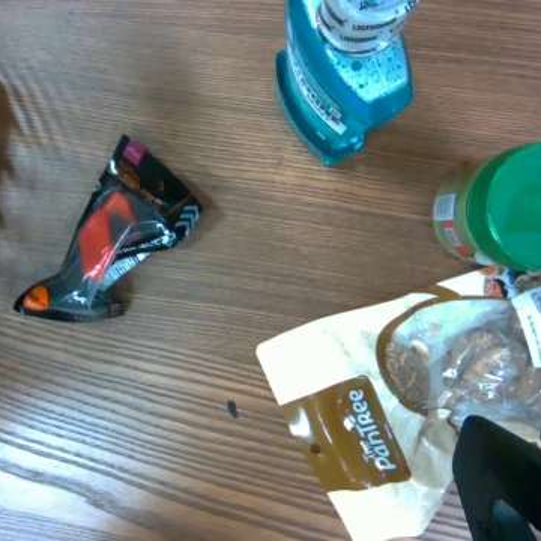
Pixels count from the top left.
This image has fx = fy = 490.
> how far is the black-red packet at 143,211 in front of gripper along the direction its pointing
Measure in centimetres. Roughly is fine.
24 cm
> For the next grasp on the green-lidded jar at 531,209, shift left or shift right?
right
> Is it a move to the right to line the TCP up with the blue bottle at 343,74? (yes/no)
yes
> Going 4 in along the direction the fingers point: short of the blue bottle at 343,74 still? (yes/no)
yes
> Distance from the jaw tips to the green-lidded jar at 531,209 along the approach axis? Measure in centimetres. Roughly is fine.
16 cm
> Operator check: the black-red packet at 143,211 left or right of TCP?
left
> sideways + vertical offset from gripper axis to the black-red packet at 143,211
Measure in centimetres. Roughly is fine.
left: 5 cm, down: 4 cm
